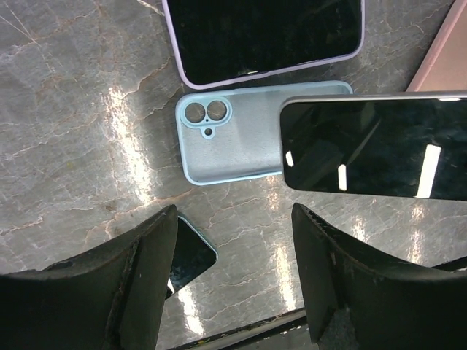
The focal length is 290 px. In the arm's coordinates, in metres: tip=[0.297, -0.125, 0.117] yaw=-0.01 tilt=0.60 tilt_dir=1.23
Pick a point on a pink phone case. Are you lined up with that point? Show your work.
Pink phone case: pixel (441, 72)
Where the gripper would land if lowered straight down: (208, 160)
Offset right in the image ≈ 0.223 m
Offset up in the image ≈ 0.073 m
Image right, in the arm's axes = (cos(yaw), sin(yaw)) = (cos(-0.01), sin(-0.01)) = (1.000, -0.010)
Image up, in the arm's axes = (-sin(yaw), cos(yaw)) = (0.010, 1.000)
Move = offset right × image right + offset up × image up = 0.223 × (1.000, -0.010) + 0.073 × (0.010, 1.000) = (0.224, 0.071) m
Goal = tip + move = (0.297, -0.125) + (0.224, 0.071) = (0.521, -0.054) m
Length of the move = √(0.224² + 0.071²) = 0.235 m
Lined up (within 0.02 m)? 0.235 ≥ 0.02, so no
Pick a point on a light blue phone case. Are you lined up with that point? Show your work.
Light blue phone case: pixel (236, 147)
Where the gripper would land if lowered straight down: (208, 160)
Offset right in the image ≈ 0.024 m
Offset up in the image ≈ 0.010 m
Image right, in the arm's axes = (cos(yaw), sin(yaw)) = (cos(-0.01), sin(-0.01)) = (1.000, -0.010)
Image up, in the arm's axes = (-sin(yaw), cos(yaw)) = (0.010, 1.000)
Move = offset right × image right + offset up × image up = 0.024 × (1.000, -0.010) + 0.010 × (0.010, 1.000) = (0.024, 0.010) m
Goal = tip + move = (0.297, -0.125) + (0.024, 0.010) = (0.321, -0.115) m
Length of the move = √(0.024² + 0.010²) = 0.026 m
Lined up (within 0.02 m)? 0.026 ≥ 0.02, so no
